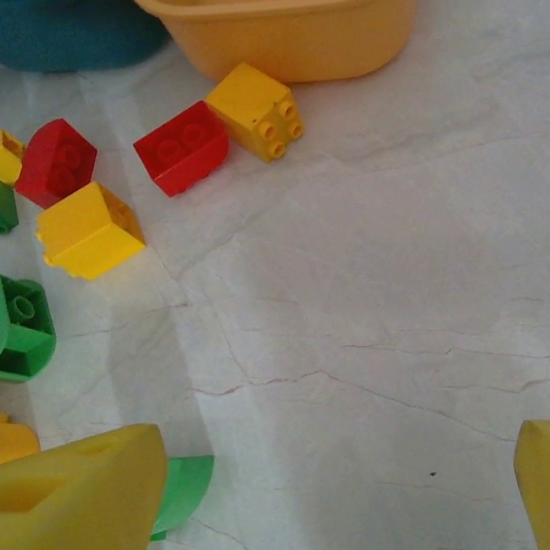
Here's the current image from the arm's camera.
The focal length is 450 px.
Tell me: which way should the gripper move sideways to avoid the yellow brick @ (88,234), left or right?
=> Right.
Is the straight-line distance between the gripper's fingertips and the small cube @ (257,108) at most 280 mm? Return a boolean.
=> True
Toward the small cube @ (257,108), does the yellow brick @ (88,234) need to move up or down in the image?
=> Up.
